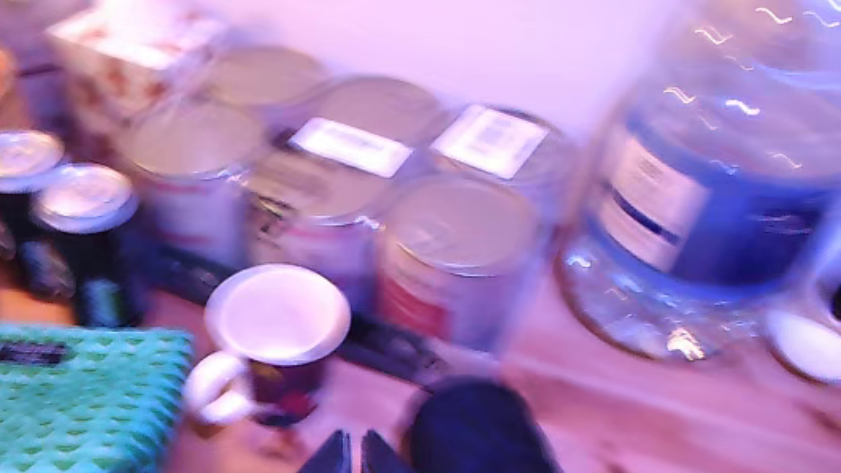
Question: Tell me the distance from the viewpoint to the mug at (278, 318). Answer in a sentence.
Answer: Seen from the camera, the mug at (278, 318) lies at a depth of 0.454 m.

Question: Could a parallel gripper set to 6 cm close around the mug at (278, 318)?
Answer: no

